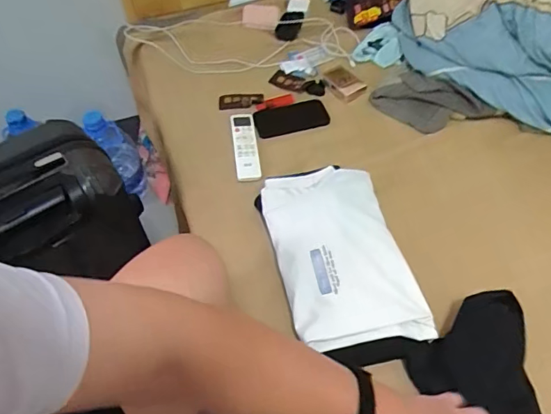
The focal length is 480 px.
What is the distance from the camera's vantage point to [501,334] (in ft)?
2.066

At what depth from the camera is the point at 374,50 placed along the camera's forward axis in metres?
1.026

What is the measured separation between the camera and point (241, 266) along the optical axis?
748 mm

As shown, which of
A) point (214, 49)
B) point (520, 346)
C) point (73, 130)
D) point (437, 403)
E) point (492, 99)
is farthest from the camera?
point (214, 49)

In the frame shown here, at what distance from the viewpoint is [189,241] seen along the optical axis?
0.599 meters

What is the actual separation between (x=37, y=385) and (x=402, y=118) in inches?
30.87

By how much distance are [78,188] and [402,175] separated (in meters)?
0.537

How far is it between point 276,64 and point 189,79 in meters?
0.189

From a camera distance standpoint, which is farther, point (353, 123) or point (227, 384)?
point (353, 123)

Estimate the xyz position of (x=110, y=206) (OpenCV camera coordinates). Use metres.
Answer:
(-0.273, -0.001, 0.800)

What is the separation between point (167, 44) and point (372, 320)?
727 mm

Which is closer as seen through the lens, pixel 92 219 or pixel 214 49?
pixel 92 219

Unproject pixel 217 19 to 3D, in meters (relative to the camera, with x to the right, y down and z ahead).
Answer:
(-0.133, -0.428, 1.098)

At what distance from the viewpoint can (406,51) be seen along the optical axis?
3.284ft

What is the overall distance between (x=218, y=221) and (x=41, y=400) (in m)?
0.524

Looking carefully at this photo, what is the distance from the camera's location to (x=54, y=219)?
2.462ft

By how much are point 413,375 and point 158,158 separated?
0.900m

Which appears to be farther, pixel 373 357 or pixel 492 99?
pixel 492 99

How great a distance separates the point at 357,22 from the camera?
108.3cm

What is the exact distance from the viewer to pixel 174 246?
0.593 metres

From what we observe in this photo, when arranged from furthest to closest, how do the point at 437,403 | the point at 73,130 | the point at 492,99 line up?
the point at 492,99, the point at 73,130, the point at 437,403

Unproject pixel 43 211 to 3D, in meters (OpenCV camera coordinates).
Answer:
(-0.354, 0.007, 0.739)

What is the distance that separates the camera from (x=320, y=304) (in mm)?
670
